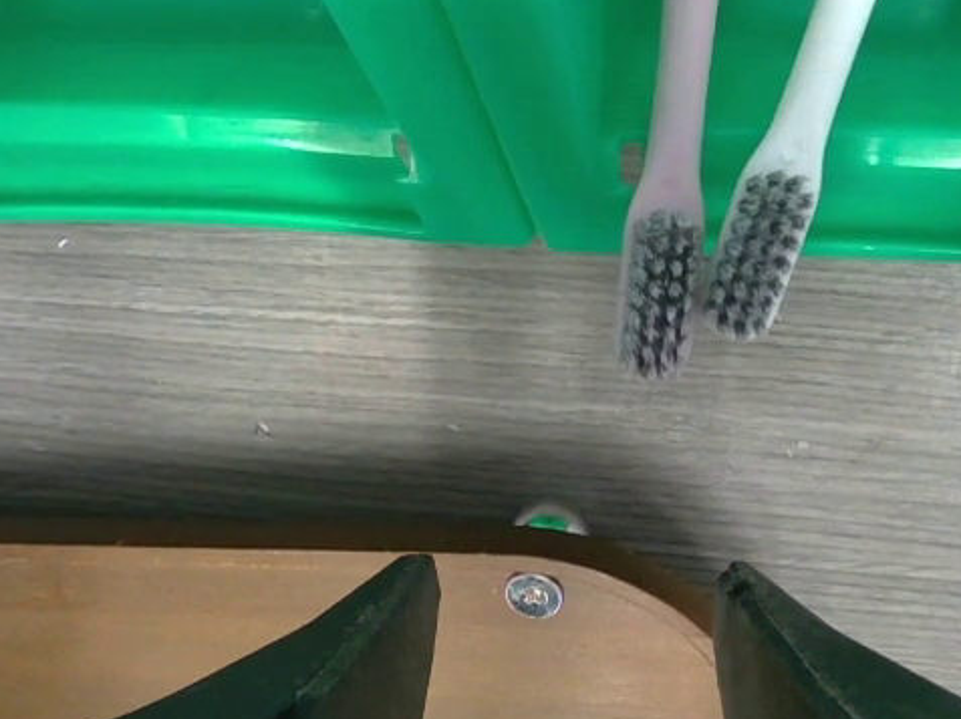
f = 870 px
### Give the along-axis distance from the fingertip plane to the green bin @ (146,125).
3.0cm

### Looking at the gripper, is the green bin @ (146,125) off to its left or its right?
Left

